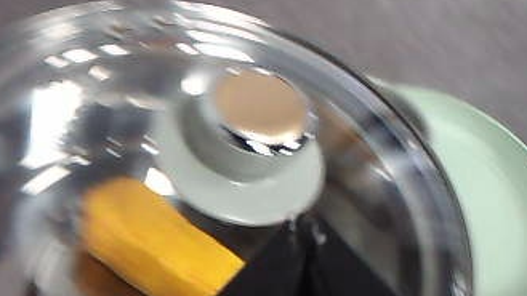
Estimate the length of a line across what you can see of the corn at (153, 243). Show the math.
Physical size ≈ 4.0 cm
Edges: (125, 281), (178, 211)
Apparent size = √((178 - 125)² + (281 - 211)²) = 88 px
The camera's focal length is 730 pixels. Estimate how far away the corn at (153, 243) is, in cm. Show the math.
Depth = focal length · physical size / apparent size = 730 · 4.0 / 88 = 33.2 cm
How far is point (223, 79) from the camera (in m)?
0.275
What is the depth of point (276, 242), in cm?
11.8
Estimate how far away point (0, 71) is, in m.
0.328
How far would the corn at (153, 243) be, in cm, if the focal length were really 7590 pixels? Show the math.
Depth = focal length · physical size / apparent size = 7590 · 4.0 / 88 = 345.0 cm
